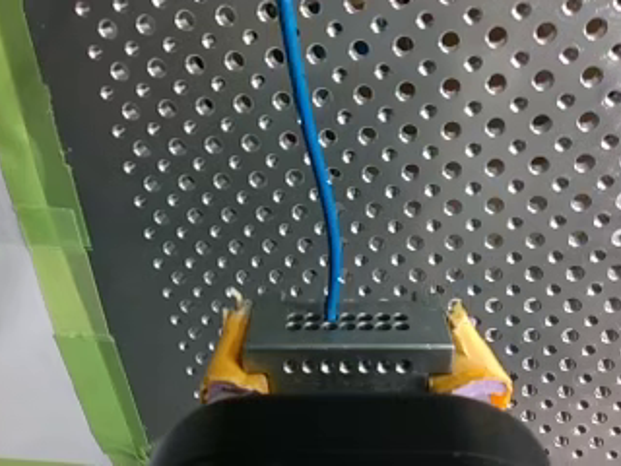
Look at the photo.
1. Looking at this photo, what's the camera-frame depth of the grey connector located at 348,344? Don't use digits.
Eleven centimetres
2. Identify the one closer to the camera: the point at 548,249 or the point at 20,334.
The point at 548,249
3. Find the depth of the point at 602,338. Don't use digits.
Thirty-one centimetres
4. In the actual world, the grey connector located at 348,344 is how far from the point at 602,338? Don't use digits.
Twenty-five centimetres
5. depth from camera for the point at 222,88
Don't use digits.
Twenty-nine centimetres
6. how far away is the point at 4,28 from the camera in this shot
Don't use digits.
Thirty centimetres
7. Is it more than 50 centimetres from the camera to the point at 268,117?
No
